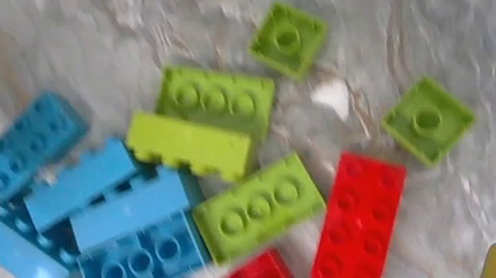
Moving your eyes upward from the bottom of the picture, which do you hit first: the small lime brick seen at (429, 120) or the red studded plastic brick seen at (369, 186)?
the red studded plastic brick

To drag a selection box from the center of the red studded plastic brick seen at (369, 186) to the center of the small lime brick seen at (429, 120) in top-origin pixel coordinates, would the y displacement be positive or negative?
negative

Seen from the camera, which direction should I sweep my arm to get from the red studded plastic brick seen at (369, 186) over to the blue brick seen at (45, 132): right or left?
left

If the frame stays fixed, which way must the picture move to put the red studded plastic brick seen at (369, 186) in the centre, left or right?
left

Suppose the image is mirrored across its horizontal midline. Is the blue brick seen at (45, 132) then left or right of centre?
left

If you ran np.fliplr on the photo, which side would the small lime brick seen at (429, 120) appear on, right or left?
left

